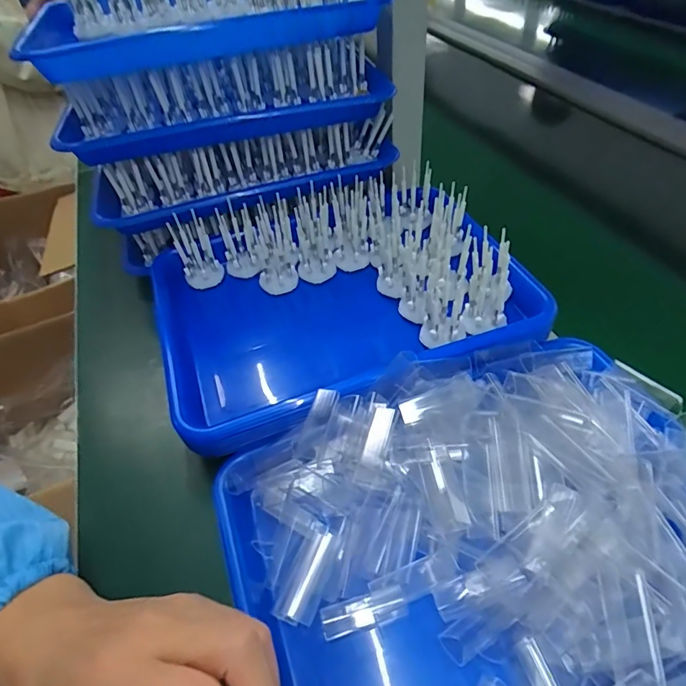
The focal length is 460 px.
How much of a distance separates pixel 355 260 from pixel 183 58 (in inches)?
9.21

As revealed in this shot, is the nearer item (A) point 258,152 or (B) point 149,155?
(B) point 149,155

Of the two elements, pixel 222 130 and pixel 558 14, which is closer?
pixel 222 130

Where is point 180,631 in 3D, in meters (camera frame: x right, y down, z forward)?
(-0.071, 0.126, 0.201)

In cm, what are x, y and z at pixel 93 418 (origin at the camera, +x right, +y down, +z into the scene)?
(-31.7, 9.6, 59.2)

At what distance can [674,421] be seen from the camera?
327 millimetres

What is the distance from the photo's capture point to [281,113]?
44.0 centimetres

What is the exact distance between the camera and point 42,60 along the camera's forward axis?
37.1 cm

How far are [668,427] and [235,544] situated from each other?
1.053ft

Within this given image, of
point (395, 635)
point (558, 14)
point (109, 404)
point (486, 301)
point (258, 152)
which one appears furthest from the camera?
point (558, 14)

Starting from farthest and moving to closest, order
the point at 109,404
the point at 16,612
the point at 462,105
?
the point at 462,105, the point at 109,404, the point at 16,612

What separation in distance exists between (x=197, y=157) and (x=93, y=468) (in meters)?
0.421

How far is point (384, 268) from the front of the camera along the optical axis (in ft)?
1.448

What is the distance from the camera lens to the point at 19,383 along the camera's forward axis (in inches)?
33.15

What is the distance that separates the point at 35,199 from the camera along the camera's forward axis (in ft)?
3.538

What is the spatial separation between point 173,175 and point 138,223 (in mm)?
84

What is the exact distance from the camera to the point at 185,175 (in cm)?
51.5

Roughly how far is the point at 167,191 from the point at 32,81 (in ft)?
2.979

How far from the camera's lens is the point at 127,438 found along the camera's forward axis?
0.603 meters

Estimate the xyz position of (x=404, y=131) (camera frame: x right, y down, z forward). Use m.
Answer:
(0.082, -0.283, 0.616)

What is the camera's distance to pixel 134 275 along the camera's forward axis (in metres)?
0.505

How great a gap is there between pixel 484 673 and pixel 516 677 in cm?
1.8

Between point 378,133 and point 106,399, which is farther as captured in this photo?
point 106,399
